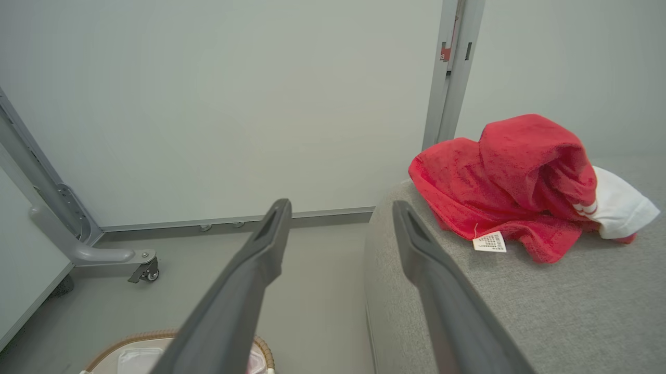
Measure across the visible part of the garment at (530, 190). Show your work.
Physical size ≈ 13.5 cm
Opposite edges: (504, 120), (557, 259)
Size in pixels = √((557 − 504)² + (259 − 120)²) = 149 px
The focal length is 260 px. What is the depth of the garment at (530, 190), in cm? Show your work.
Depth = focal length × physical size ÷ size in pixels = 260 × 13.5 ÷ 149 = 23.6 cm
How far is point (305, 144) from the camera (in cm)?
64.1
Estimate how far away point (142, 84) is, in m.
0.538
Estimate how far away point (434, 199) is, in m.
0.293
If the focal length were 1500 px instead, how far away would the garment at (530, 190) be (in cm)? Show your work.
Depth = focal length × physical size ÷ size in pixels = 1500 × 13.5 ÷ 149 = 135.9 cm
